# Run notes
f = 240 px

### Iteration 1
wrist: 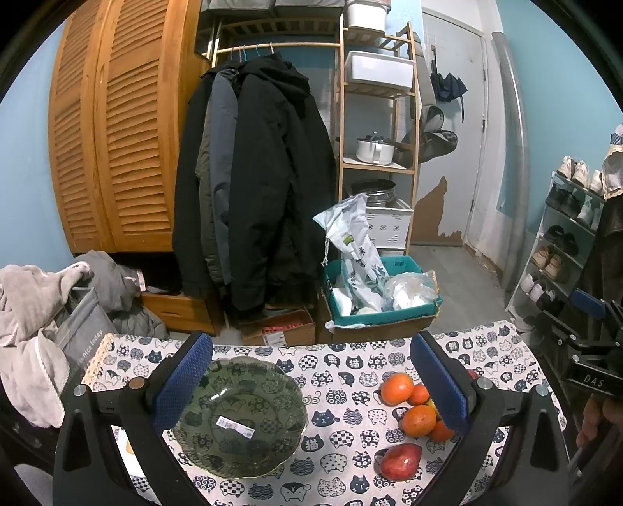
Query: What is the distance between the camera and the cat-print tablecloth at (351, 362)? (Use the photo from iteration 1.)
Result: 47.1 cm

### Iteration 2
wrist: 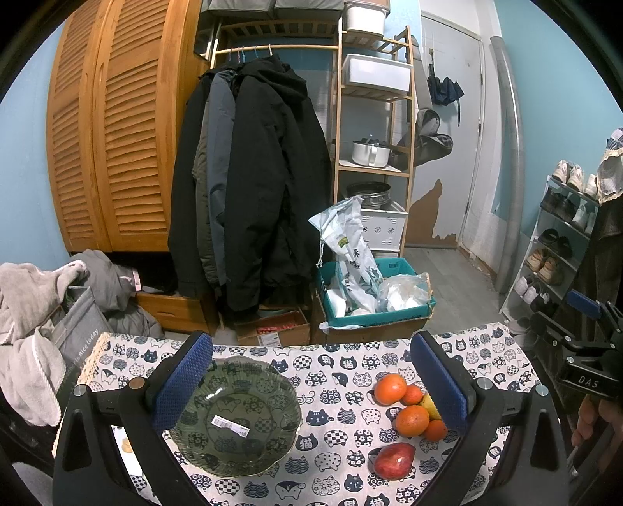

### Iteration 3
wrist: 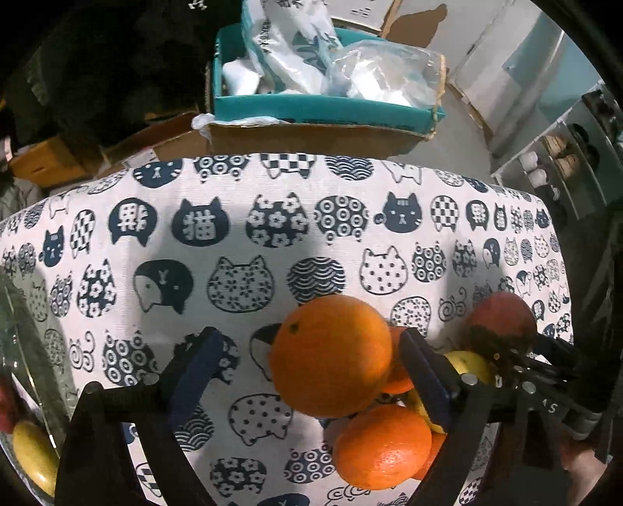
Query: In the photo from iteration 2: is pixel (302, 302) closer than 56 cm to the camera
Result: no
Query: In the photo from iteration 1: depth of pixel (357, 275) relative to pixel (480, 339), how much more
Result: 21.0 cm

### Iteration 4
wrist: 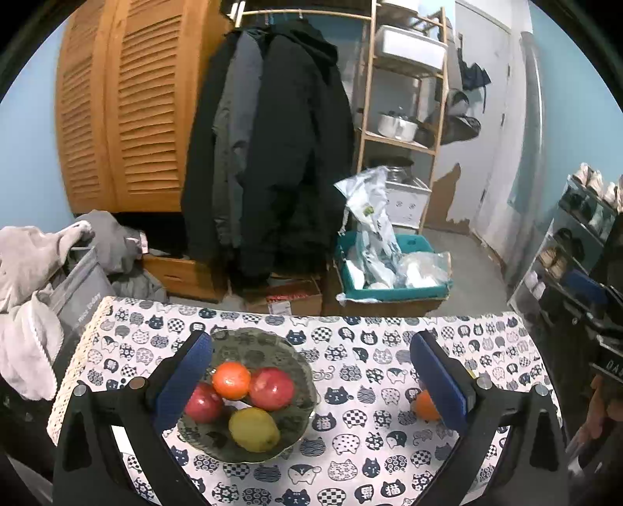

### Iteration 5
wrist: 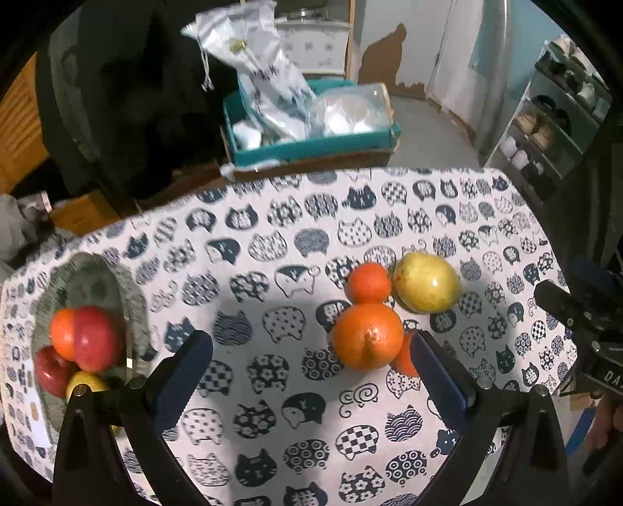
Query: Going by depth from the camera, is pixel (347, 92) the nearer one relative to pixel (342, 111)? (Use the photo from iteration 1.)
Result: no
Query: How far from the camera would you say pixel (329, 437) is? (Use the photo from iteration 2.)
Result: 32.5 cm
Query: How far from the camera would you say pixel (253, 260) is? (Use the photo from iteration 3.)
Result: 14.9 cm
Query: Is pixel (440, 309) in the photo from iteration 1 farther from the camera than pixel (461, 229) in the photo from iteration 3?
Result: yes
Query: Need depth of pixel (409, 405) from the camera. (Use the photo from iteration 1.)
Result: 38.4 cm
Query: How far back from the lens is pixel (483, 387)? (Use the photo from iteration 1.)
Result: 5.9 cm
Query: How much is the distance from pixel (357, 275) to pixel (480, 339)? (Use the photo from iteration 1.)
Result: 40.9 cm
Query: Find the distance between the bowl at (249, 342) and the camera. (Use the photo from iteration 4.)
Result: 43.7 cm
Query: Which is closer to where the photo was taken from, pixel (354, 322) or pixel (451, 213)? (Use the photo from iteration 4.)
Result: pixel (354, 322)
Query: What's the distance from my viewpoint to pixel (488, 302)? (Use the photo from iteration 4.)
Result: 112.0 cm
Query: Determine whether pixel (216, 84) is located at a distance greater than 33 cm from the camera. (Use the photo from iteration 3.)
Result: no
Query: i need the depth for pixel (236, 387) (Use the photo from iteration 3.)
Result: 12.6 cm
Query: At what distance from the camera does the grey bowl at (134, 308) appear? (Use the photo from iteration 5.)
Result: 22.0 cm
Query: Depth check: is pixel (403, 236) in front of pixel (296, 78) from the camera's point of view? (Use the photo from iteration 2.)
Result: no
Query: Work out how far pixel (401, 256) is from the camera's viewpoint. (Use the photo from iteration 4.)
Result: 69.8 cm
